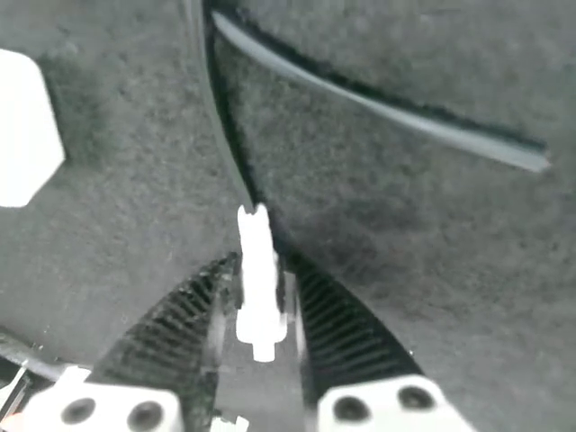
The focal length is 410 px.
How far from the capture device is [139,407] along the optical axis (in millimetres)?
74

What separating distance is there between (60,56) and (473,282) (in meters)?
0.112

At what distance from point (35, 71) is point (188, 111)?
0.109 ft

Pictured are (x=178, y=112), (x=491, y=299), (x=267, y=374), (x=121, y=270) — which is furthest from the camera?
(x=267, y=374)

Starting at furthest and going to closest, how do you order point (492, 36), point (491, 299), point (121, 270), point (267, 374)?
point (267, 374)
point (121, 270)
point (491, 299)
point (492, 36)

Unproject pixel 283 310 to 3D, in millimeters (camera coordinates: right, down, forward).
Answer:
(0, 30, 120)

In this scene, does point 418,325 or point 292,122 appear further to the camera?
point 418,325

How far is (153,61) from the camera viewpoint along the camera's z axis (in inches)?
3.25

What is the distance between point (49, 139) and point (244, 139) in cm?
4.7

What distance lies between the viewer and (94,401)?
7.5 cm

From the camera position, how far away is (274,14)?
7.1 centimetres

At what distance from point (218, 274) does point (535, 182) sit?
0.259 ft

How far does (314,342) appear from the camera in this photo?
9.1 cm

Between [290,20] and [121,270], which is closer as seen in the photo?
[290,20]

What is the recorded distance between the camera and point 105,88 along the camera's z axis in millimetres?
90

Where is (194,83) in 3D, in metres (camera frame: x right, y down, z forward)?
(-0.018, -0.026, 0.084)

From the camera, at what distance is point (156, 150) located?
0.326 ft

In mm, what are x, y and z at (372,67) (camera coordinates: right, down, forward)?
(16, -26, 74)

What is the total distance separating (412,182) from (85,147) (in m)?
0.080

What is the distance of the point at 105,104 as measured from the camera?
9.3 centimetres

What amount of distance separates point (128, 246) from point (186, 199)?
1.36 inches

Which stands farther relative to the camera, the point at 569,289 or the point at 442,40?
the point at 569,289

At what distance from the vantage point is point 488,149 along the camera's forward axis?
8.1 centimetres
